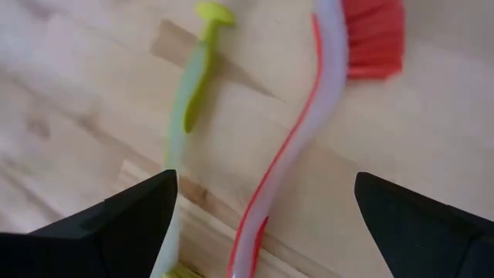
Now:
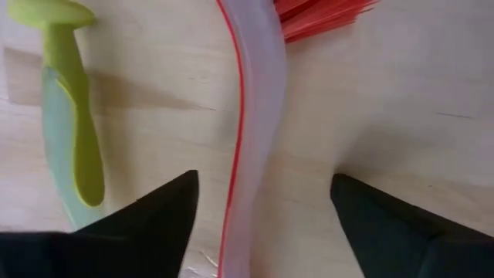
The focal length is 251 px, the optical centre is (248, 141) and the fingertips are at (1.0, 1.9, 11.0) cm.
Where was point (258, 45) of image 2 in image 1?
[328, 74]
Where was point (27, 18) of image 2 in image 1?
[205, 11]
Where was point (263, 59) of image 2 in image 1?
[328, 82]
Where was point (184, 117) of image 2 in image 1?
[265, 100]
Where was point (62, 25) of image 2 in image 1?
[218, 22]
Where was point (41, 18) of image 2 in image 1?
[210, 16]
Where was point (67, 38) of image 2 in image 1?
[215, 30]
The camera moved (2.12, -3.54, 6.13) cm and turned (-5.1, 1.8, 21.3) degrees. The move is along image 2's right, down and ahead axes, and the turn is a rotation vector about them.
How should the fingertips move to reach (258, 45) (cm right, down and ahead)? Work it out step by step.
Match in image 1: (328, 74)
Lens distortion: small
Corrected for the turn = (328, 74) rotated by (5.1, -1.8, -21.3) degrees = (287, 27)
Disparity in x = 287 − 258 = 29 px
Pixels from centre = 287 − 248 = 39 px
Depth = (focal length × move right − pixels from centre × move ahead) ÷ disparity = (251 × 2.12 − 39 × 6.13) ÷ 29 = (532.12 − 239.07) ÷ 29 = 293.05 ÷ 29 = 10.1 cm
Right of the camera = (x − centre x) × depth ÷ focal length = (258 − 248) × 10.1 ÷ 251 = 0.4 cm
Down from the camera = (y − centre y) × depth ÷ focal length = (45 − 141) × 10.1 ÷ 251 = -3.9 cm
Offset = (right, down, depth) − fingertips = (0.4, -3.9, 10.1) − (1.0, 1.9, 11.0) = (-0.6, -5.8, -0.9) cm
Between the fingers? no
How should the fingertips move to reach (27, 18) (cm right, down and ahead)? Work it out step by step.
Match in image 1: (205, 11)
Lens distortion: small
Corrected for the turn = (205, 11) rotated by (5.1, -1.8, -21.3) degrees = (143, 8)
Disparity in x = 143 − 27 = 116 px
Pixels from centre = 143 − 248 = -105 px
Depth = (focal length × move right − pixels from centre × move ahead) ÷ disparity = (251 × 2.12 − (-105) × 6.13) ÷ 116 = (532.12 − (-643.65)) ÷ 116 = 1175.77 ÷ 116 = 10.1 cm
Right of the camera ≈ -9.0 cm
Down from the camera ≈ -5.0 cm
Offset = (right, down, depth) − fingertips = (-9.0, -5.0, 10.1) − (1.0, 1.9, 11.0) = (-10.0, -6.9, -0.9) cm
Between the fingers? no
